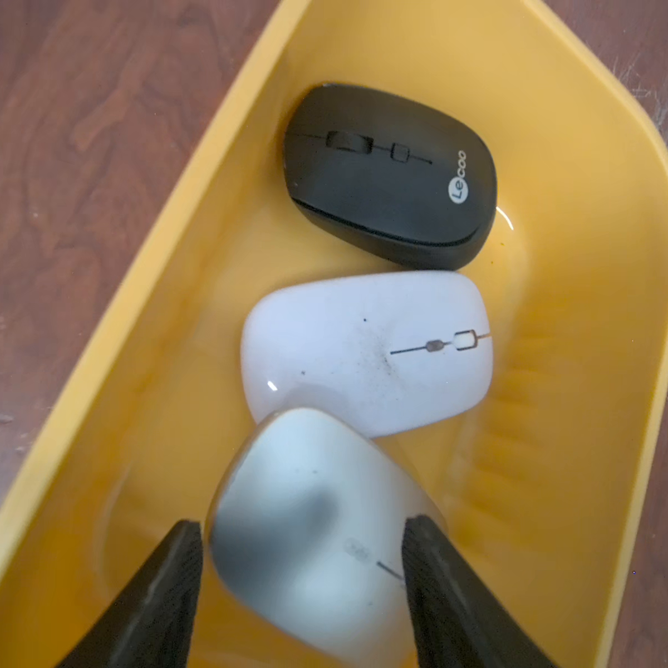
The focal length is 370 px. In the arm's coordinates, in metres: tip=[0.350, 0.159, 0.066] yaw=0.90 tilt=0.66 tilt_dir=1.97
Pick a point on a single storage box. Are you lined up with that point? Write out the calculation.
Single storage box: pixel (599, 288)
Where the gripper would land if lowered vertically: (291, 520)
Error right in the picture ≈ 0.137 m
Error up in the picture ≈ 0.073 m
Picture right, in the arm's axes = (cos(yaw), sin(yaw)) = (cos(0.90), sin(0.90)) = (0.622, 0.783)
Picture up, in the arm's axes = (-sin(yaw), cos(yaw)) = (-0.783, 0.622)
Move = error right * picture right + error up * picture up = 0.137 * (0.622, 0.783) + 0.073 * (-0.783, 0.622) = (0.028, 0.153) m
Target = tip + move = (0.350, 0.159) + (0.028, 0.153) = (0.378, 0.312) m
Distance to move = sqrt(0.028^2 + 0.153^2) = 0.156 m
Lined up (within 0.02 m)? 0.156 >= 0.02, so no
